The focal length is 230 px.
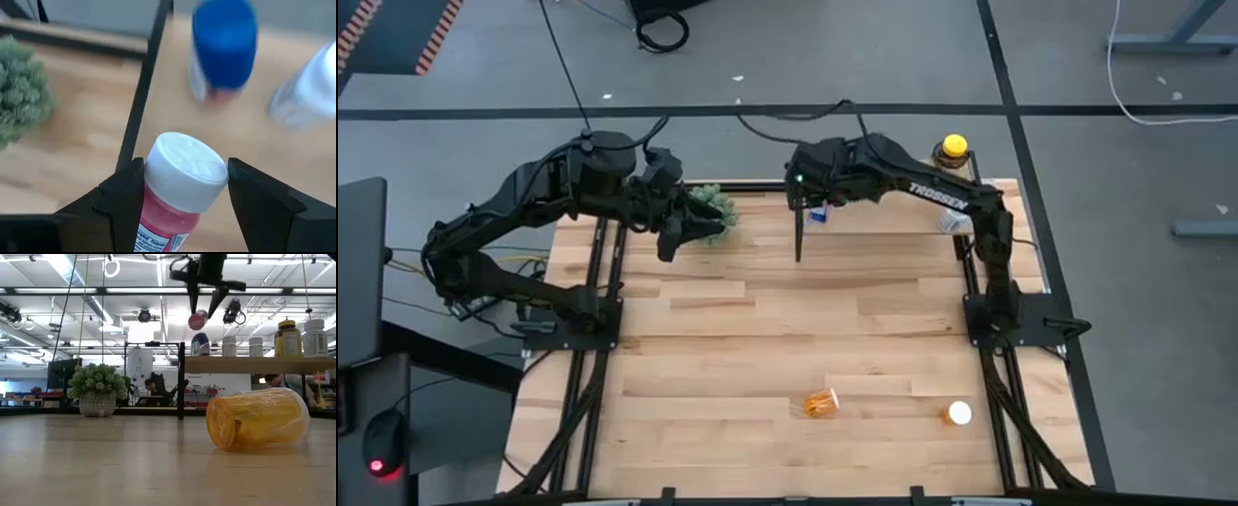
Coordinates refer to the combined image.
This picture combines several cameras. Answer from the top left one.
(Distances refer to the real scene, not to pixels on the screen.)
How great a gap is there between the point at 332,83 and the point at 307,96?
0.84 inches

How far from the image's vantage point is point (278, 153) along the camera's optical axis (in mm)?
216

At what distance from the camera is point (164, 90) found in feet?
0.769

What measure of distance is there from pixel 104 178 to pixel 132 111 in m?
0.208

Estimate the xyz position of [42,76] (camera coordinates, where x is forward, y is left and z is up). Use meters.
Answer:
(0.312, 0.174, 0.068)

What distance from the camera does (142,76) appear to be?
0.204 metres

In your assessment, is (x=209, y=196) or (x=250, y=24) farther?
(x=250, y=24)

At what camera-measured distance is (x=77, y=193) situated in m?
0.363

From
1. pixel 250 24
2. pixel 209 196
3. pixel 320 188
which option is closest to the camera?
pixel 209 196

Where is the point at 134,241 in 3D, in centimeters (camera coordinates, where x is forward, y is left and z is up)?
(8.4, 1.2, -4.3)

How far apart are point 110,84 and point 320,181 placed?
1.082 feet

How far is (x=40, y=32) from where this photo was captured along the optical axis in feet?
1.335

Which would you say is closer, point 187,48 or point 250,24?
point 250,24

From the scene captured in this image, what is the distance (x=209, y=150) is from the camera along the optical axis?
0.114 m

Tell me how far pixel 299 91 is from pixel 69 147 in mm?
341

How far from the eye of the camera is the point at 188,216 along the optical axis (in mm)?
100

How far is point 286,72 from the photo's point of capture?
23.2 centimetres
